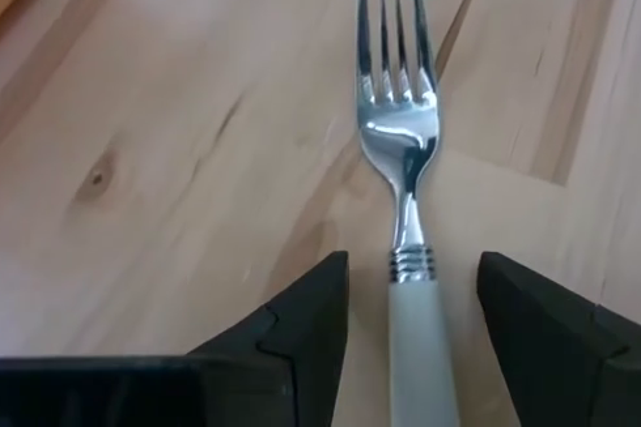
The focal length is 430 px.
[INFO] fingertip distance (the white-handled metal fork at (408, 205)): 2.0 cm
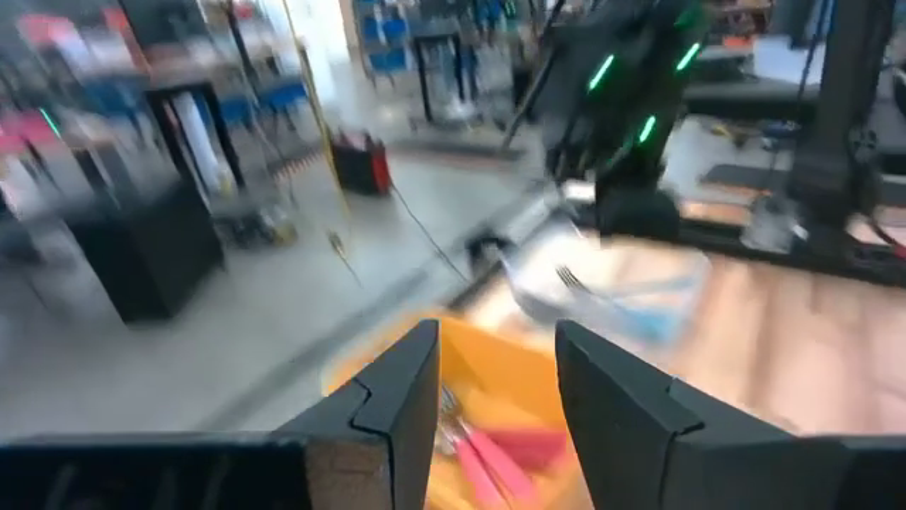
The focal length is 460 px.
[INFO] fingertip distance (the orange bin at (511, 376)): 32.7 cm
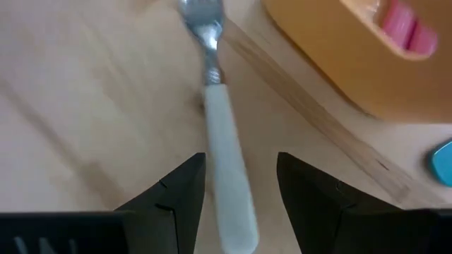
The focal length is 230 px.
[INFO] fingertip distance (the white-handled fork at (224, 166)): 1.3 cm
